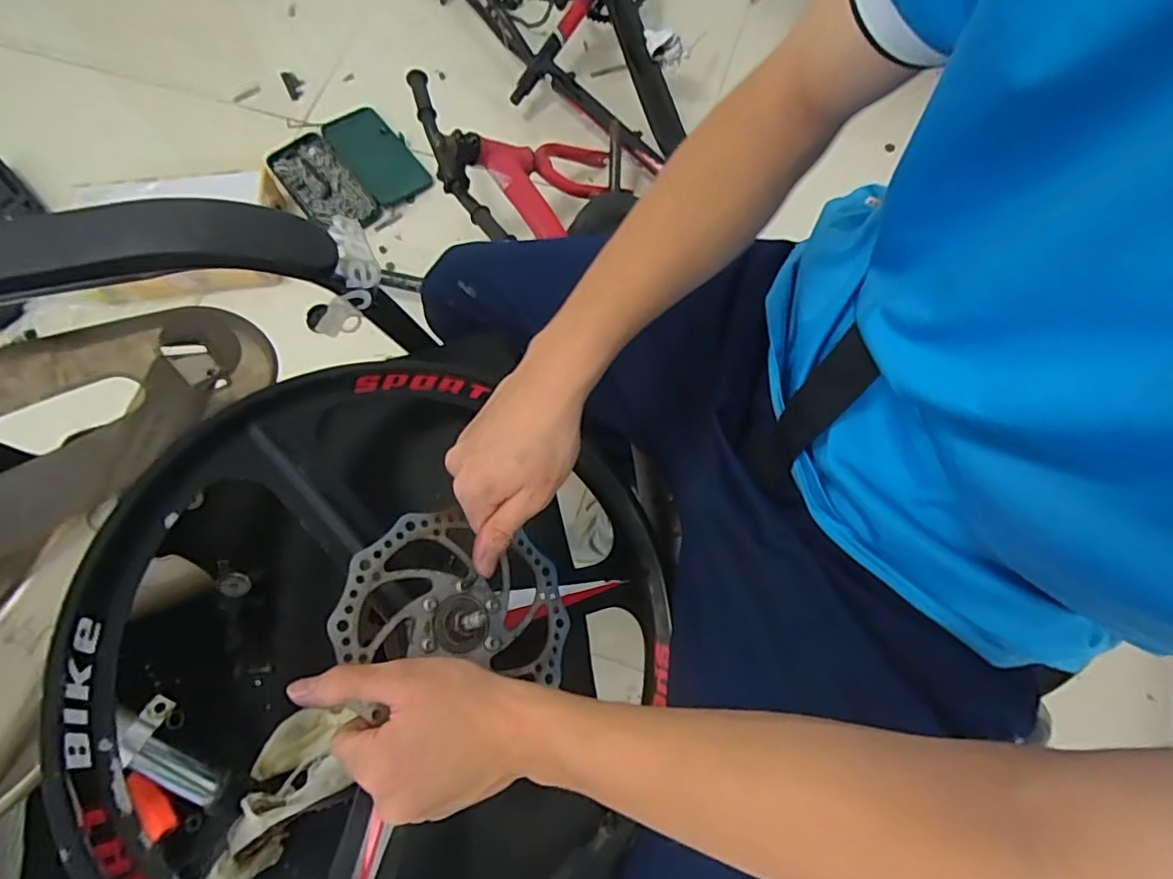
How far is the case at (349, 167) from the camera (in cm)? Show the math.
Edges: (296, 205), (404, 140)
Actual span ≈ 25.0 cm
Span in pixels = √((404 − 296)² + (205 − 140)²) = 126 px
Focal length ≈ 590 px
Depth = focal length × actual span / span in pixels = 590 × 25.0 / 126 = 117.1 cm
